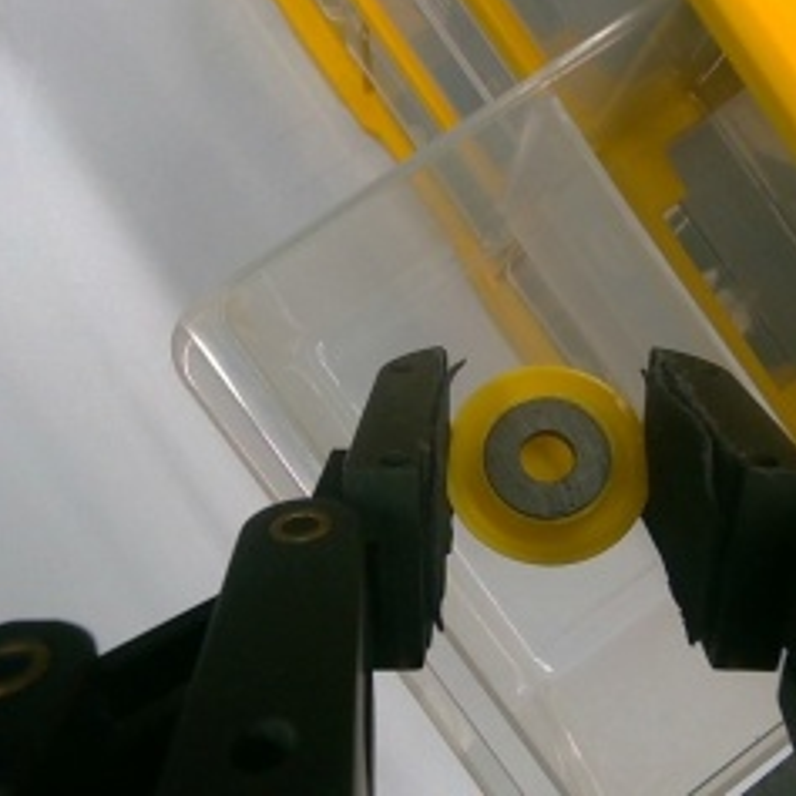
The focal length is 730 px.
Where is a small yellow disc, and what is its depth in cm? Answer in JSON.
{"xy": [545, 475], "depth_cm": 9.8}
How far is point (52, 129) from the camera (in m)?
0.39
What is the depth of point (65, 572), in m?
0.38
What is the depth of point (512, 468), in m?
0.10
